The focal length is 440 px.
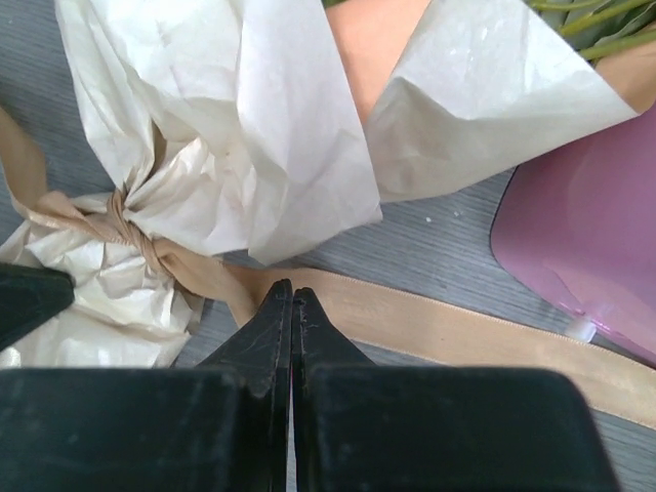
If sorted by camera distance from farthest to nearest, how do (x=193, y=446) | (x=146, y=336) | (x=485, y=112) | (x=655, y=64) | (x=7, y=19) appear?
(x=7, y=19) > (x=146, y=336) > (x=655, y=64) > (x=485, y=112) > (x=193, y=446)

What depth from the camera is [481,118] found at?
104 mm

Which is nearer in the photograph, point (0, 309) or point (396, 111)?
point (396, 111)

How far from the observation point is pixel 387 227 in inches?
7.47

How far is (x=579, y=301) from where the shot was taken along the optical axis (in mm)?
167

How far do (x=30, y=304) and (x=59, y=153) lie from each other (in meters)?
0.076

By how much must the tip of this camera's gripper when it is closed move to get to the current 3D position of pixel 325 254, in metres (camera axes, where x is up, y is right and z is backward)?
(0.014, 0.011, -0.041)

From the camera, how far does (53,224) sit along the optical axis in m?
0.144

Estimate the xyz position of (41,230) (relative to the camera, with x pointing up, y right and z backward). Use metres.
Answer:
(0.005, -0.099, -0.146)

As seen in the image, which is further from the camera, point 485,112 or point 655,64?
point 655,64

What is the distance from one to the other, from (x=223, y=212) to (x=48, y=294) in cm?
7.3

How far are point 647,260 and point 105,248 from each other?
0.163m

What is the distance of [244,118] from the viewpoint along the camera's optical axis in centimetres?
10.3

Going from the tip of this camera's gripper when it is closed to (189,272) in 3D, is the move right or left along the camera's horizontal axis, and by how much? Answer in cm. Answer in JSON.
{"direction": "left", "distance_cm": 3.4}

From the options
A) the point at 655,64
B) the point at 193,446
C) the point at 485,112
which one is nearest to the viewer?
the point at 193,446

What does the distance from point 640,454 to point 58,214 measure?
25.3 centimetres

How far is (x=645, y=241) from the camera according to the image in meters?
0.119

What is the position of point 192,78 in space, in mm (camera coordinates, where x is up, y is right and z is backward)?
(42, -34, -110)

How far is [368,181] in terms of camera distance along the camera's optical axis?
112 millimetres

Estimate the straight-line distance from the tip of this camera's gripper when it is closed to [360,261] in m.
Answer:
0.050

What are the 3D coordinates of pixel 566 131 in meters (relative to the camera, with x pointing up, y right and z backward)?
(0.028, 0.057, -0.110)

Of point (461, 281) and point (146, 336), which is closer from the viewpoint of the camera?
point (146, 336)

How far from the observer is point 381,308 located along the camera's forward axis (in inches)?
7.54

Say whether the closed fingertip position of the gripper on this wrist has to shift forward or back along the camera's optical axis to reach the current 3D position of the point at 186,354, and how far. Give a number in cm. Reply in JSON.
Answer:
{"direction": "forward", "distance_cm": 4.2}

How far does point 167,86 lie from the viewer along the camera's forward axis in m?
0.111

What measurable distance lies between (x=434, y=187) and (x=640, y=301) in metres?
0.069

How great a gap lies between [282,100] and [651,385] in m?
0.187
